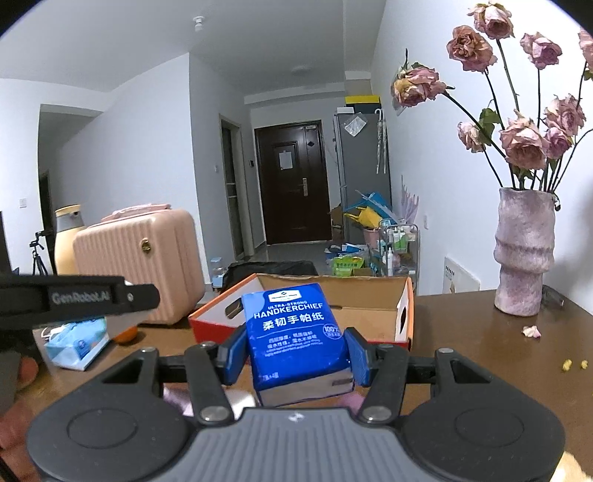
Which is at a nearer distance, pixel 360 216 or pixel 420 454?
pixel 420 454

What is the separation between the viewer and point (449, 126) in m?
1.07

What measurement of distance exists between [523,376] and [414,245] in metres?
1.77

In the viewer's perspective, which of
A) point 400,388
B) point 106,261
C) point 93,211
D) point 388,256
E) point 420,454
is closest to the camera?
point 420,454

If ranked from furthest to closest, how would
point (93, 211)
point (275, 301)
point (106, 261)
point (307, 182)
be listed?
point (307, 182) > point (93, 211) > point (106, 261) > point (275, 301)

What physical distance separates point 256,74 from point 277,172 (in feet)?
5.97

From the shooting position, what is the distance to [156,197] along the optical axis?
2684 mm

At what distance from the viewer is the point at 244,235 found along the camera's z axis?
161.63 inches

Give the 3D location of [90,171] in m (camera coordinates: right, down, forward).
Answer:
(-2.679, -1.245, 2.678)

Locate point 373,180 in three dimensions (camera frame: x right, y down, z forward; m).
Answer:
(0.830, -0.946, 2.820)

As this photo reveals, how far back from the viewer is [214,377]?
0.241ft

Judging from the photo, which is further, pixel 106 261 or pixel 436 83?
pixel 106 261

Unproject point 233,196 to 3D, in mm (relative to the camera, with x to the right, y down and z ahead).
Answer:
(-922, -1029, 3839)

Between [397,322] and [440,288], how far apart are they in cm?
123.3

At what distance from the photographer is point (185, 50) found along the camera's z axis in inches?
82.98

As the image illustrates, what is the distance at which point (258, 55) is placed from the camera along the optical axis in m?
2.60

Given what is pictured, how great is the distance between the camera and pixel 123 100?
2376 mm

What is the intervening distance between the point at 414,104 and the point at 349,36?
9.312ft

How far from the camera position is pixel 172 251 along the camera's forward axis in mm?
502

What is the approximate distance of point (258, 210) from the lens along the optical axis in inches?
184.56

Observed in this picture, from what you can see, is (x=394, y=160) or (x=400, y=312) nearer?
(x=400, y=312)

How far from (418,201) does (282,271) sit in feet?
3.95

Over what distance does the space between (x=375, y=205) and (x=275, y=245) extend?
2.76 m
